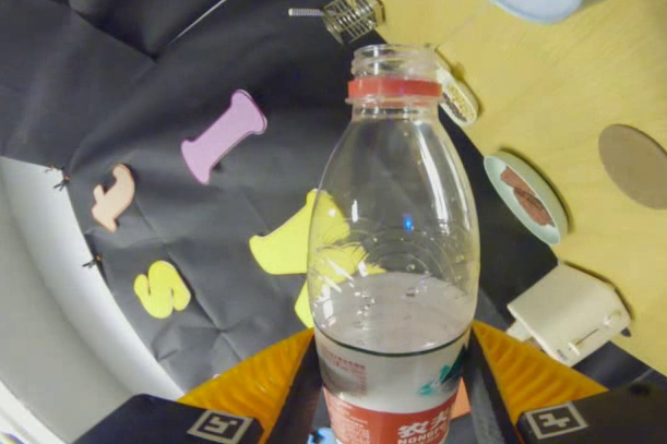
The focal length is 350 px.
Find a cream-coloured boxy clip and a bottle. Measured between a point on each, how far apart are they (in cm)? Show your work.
Cream-coloured boxy clip: at (568, 311), depth ≈ 50.1 cm
Bottle: at (393, 226), depth ≈ 10.1 cm
Difference across the image ≈ 39.5 cm
Depth difference = 50.1 − 10.1 = 40.0 cm
Straight-line distance = √(difference across the image² + depth difference²) = √(39.5² + 40.0²) = 56.2 cm
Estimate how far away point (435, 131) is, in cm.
11.0
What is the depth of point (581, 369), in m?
0.68
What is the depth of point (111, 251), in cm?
86.5
